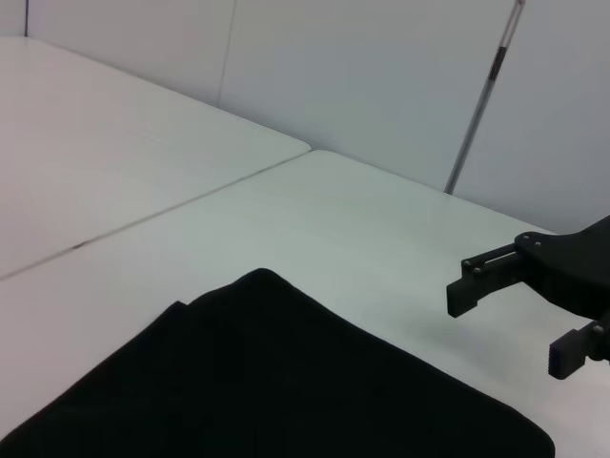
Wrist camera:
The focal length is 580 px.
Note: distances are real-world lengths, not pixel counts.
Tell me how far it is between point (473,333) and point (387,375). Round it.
13 cm
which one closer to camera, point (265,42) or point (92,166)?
point (92,166)
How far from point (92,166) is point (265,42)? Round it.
35 cm
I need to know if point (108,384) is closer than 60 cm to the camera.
yes
